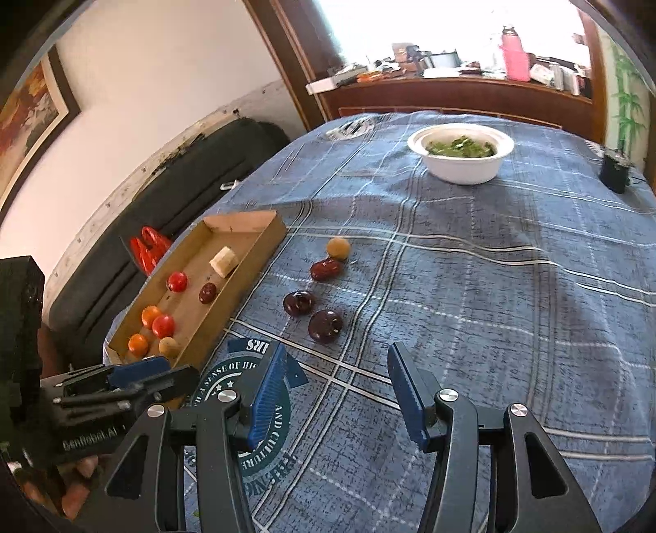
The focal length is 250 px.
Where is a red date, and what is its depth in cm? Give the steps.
Pixel: (326, 269)
Edge pixels: (310, 274), (341, 264)
Apparent size = sqrt((341 - 310)**2 + (274 - 264)**2) = 33 px
Actual size ~ 3.3 cm
Distance from the camera = focal length * actual size / apparent size = 250 * 3.3 / 33 = 25.0 cm
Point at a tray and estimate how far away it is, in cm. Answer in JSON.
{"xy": [201, 245], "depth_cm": 42.1}
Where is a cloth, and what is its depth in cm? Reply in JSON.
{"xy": [515, 285], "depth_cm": 18.0}
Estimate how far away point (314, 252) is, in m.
0.299
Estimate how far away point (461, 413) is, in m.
0.065
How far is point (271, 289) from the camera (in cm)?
28.2
